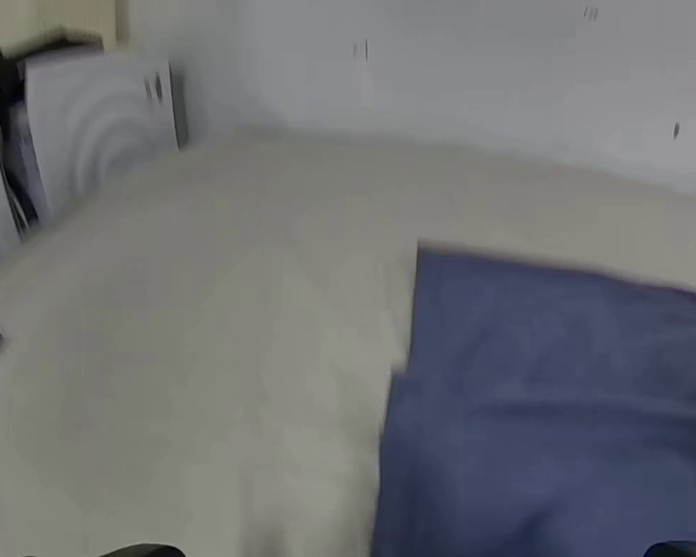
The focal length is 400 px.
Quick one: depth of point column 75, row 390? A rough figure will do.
approx. 311 millimetres
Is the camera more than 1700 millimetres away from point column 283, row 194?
no
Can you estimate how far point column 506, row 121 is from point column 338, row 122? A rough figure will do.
approx. 518 millimetres
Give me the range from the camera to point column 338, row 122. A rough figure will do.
approx. 1241 millimetres
